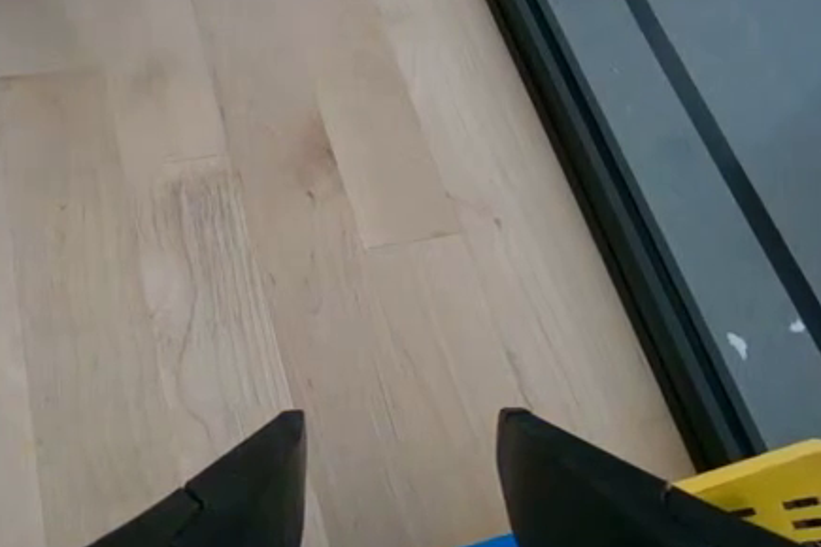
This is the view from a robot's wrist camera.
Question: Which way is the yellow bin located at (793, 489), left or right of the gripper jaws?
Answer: Right, judging by the image.

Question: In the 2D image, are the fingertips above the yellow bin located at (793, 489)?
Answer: Yes.

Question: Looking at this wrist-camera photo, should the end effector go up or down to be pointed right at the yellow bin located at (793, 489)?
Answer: Direction: down.

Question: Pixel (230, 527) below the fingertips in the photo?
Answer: Yes.

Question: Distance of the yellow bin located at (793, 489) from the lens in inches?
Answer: 8.4 inches, roughly.

